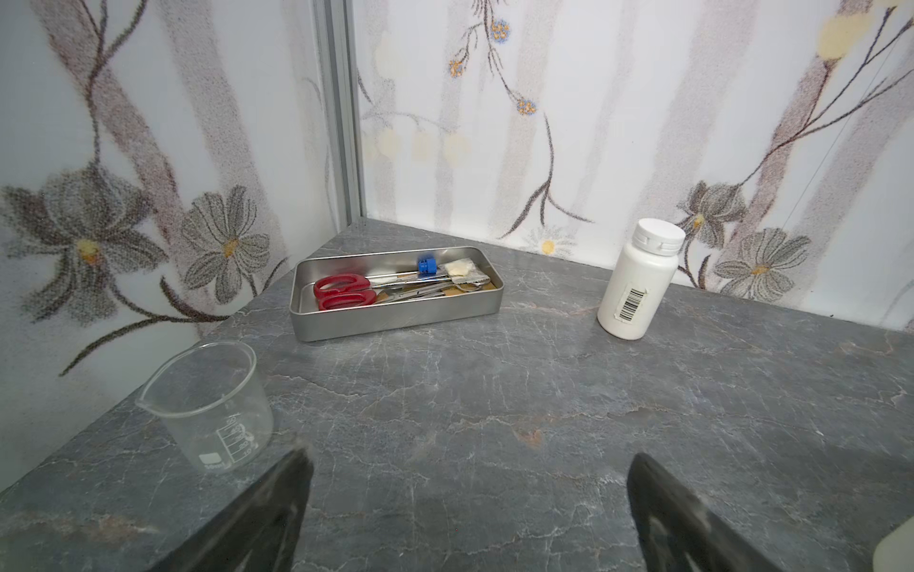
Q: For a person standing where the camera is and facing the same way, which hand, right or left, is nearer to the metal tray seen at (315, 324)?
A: left
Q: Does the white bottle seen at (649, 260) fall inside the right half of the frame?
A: yes
